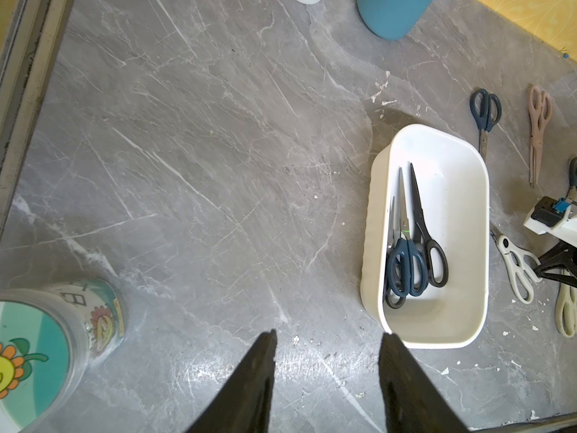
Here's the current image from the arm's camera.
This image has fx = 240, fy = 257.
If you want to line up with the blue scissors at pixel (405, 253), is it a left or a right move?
In the photo, the blue scissors at pixel (405, 253) are found to the right of the gripper.
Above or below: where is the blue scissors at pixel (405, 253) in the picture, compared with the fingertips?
The blue scissors at pixel (405, 253) appears above the fingertips in the picture.
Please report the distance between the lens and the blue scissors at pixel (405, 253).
In camera coordinates, the blue scissors at pixel (405, 253) have a depth of 12.8 inches.
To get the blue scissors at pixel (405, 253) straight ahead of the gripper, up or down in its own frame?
In the end effector's frame, pointing straight at the blue scissors at pixel (405, 253) requires the gripper to move down.
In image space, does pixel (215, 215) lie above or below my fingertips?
In the picture, pixel (215, 215) is above the fingertips.
